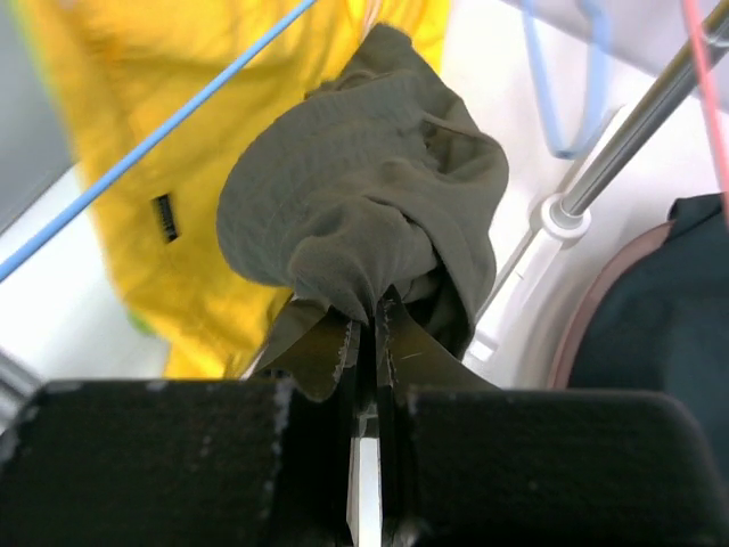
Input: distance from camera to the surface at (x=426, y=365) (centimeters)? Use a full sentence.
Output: The distance from the camera to the surface at (x=426, y=365) is 9.0 cm.
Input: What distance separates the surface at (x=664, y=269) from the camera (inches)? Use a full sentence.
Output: The surface at (x=664, y=269) has a depth from the camera of 15.4 in.
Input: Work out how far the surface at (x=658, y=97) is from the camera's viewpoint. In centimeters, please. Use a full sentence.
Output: The surface at (x=658, y=97) is at a depth of 30.4 cm.
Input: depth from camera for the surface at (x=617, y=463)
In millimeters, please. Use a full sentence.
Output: In camera coordinates, the surface at (x=617, y=463) has a depth of 29 mm.
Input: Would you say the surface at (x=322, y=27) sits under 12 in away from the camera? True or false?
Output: false
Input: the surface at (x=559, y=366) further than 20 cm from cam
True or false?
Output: true
